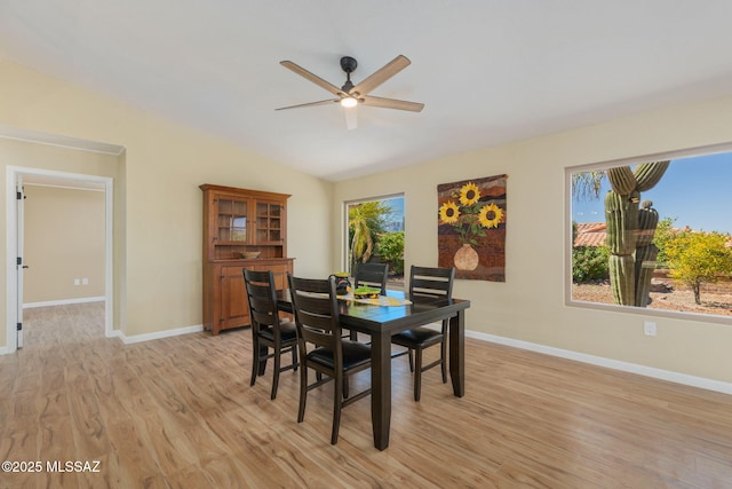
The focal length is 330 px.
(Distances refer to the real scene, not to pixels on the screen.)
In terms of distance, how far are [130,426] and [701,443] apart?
3.59 meters

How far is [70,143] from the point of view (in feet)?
13.1

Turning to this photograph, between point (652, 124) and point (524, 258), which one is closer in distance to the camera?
point (652, 124)

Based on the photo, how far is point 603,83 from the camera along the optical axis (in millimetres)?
2621

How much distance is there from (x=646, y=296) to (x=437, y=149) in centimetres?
267

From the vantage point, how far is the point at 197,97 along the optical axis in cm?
373

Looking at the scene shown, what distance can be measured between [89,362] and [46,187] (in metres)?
4.78

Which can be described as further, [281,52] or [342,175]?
[342,175]

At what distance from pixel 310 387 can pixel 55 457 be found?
57.7 inches

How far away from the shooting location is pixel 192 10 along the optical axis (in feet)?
8.14

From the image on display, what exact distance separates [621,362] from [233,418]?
3.42 m

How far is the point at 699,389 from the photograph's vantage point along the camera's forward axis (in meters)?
2.72

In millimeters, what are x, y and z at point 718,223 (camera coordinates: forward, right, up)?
(2799, 2956, 172)

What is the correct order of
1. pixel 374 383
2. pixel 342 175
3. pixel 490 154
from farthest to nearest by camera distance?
pixel 342 175 > pixel 490 154 > pixel 374 383

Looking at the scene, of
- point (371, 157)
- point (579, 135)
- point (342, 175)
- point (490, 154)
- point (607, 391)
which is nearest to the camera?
point (607, 391)

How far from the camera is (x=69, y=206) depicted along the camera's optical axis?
6516 mm

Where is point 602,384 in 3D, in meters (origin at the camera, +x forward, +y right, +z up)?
(2.84, 2.00, -1.18)

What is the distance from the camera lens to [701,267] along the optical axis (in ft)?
9.48

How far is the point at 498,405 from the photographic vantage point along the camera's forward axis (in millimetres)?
2480

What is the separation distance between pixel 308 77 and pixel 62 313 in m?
6.42

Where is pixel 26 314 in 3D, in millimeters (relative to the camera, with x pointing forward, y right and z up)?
(5637, -5721, -1177)

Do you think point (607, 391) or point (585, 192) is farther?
point (585, 192)

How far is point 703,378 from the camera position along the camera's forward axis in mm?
2756
